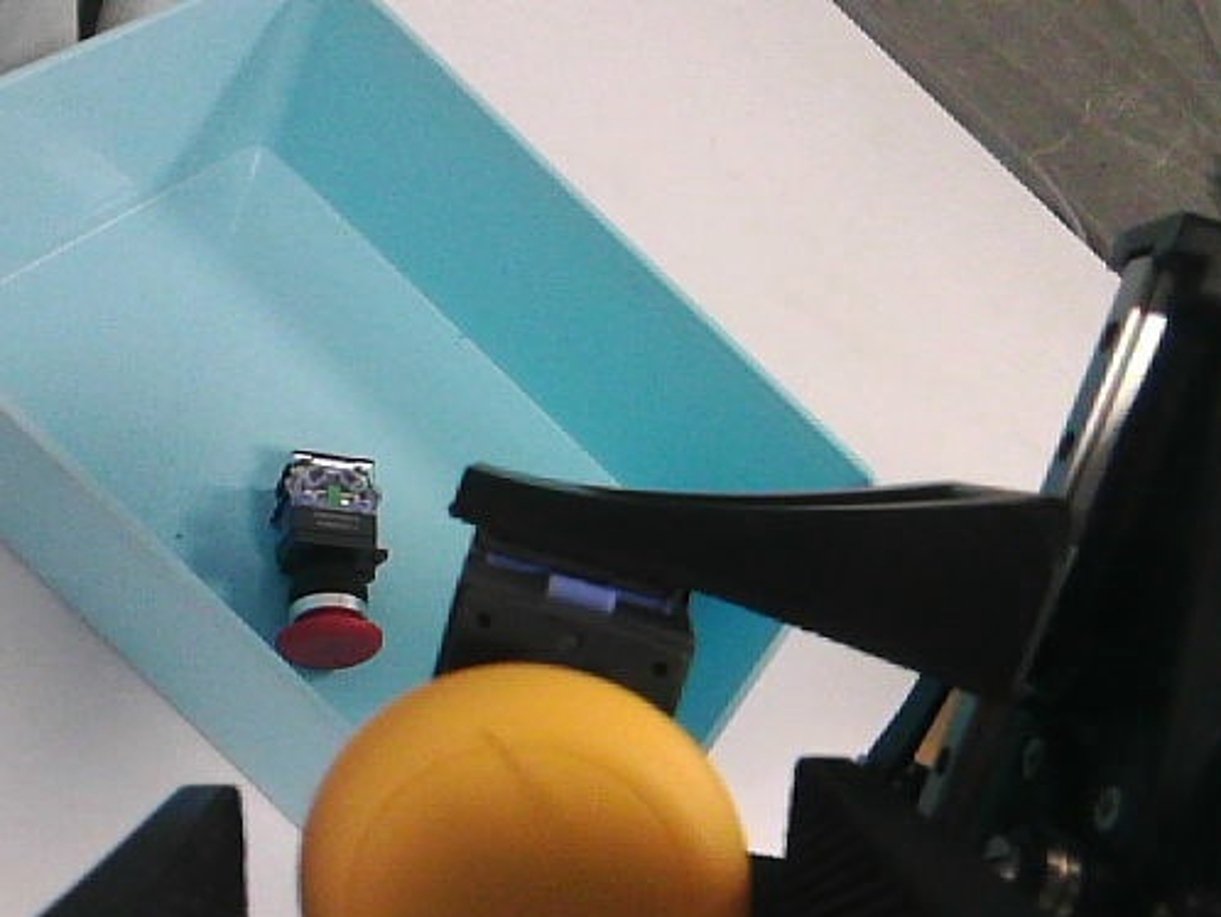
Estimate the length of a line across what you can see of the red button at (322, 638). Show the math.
Physical size ≈ 3.6 cm
Edge pixels: (278, 638), (381, 638)
Size in pixels = 381 - 278 = 103 px
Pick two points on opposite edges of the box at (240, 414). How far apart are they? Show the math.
Physical size ≈ 24.5 cm
Edge pixels: (66, 597), (512, 131)
Size in pixels = √((512 - 66)² + (597 - 131)²) = 645 px
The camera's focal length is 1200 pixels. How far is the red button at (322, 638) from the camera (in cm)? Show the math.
Distance = focal length · physical size / size in pixels = 1200 · 3.6 / 103 = 41.9 cm
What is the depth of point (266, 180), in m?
0.54
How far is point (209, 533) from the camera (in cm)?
45.7
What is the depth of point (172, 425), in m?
0.47
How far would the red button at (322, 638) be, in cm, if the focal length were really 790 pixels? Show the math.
Distance = focal length · physical size / size in pixels = 790 · 3.6 / 103 = 27.6 cm
